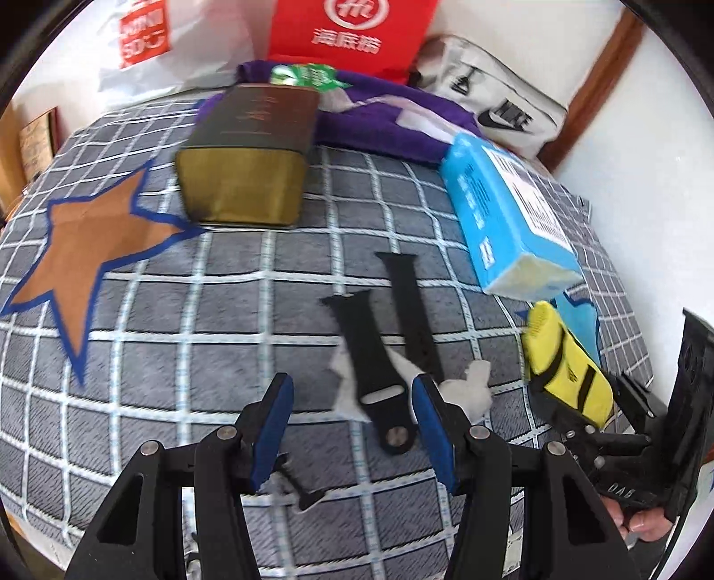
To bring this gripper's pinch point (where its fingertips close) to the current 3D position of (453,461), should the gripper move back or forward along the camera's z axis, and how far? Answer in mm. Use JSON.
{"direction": "back", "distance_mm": 65}

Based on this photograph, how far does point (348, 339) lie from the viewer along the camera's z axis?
14.5 centimetres

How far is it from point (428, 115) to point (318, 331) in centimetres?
27.3

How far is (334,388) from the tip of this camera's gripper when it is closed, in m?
0.010

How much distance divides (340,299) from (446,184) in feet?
0.593

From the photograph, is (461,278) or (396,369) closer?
(396,369)

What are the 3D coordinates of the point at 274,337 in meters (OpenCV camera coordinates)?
(-0.040, 0.014, 0.135)

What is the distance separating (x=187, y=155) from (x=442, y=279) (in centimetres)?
18.0

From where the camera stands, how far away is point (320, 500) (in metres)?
0.105

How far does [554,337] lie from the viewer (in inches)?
5.98

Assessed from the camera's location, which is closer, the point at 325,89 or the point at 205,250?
the point at 205,250

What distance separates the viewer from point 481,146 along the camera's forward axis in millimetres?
204

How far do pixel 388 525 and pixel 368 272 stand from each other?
147 mm

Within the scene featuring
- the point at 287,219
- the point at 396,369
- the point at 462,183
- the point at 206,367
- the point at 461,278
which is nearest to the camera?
the point at 206,367

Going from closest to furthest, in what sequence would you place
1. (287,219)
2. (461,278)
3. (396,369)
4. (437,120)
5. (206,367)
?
(206,367)
(396,369)
(287,219)
(461,278)
(437,120)

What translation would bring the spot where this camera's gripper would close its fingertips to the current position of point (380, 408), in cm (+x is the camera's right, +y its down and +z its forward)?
(1.4, 1.5, 0.2)

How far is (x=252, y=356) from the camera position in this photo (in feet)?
0.417

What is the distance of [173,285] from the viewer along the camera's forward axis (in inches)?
5.20

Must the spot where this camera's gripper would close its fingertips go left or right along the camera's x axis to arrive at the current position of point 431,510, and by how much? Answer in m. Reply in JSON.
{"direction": "right", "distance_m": 0.042}

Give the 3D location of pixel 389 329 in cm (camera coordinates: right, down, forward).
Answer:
(2.1, 1.1, 15.7)

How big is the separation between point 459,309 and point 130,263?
0.219 m

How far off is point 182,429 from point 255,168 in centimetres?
13.6

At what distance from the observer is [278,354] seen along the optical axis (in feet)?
0.433

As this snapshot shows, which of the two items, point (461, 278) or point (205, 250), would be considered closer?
point (205, 250)

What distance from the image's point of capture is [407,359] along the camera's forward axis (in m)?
0.149

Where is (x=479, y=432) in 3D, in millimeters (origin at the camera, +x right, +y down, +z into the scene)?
(39, 38, 72)

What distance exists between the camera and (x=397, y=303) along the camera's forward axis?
167 mm
